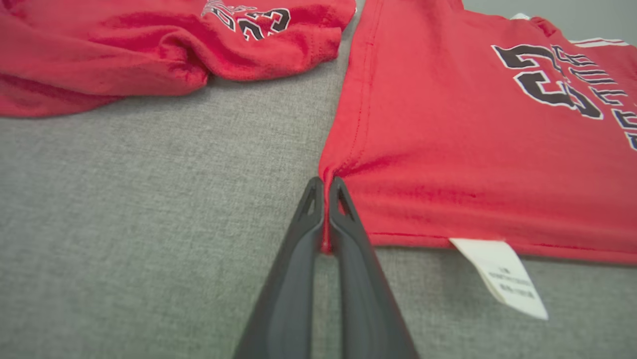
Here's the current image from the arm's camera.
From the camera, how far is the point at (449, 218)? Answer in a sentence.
Its depth is about 11.4 cm.
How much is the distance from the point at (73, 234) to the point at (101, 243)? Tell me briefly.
About 1.3 cm, straight-line.
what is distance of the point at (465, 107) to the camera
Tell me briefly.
15.8 cm from the camera.
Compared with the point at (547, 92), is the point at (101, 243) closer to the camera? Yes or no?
yes
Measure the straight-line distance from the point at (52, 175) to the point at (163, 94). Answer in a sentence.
It's about 6.0 cm.
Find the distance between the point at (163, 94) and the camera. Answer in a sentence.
It's 12.3 cm away.
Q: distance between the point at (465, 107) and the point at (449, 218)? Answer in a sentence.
The distance is about 8.5 cm.
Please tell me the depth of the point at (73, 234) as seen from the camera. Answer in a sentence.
It's 9.0 cm away.
